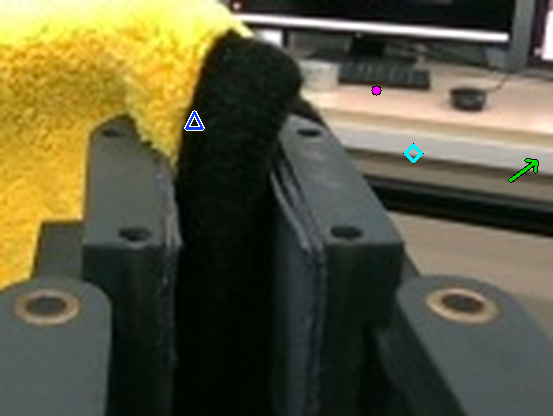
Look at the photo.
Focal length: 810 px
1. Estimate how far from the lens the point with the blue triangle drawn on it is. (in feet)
0.3
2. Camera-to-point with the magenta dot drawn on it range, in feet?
5.2
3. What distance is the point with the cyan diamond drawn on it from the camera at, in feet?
4.6
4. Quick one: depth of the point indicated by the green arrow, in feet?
4.4
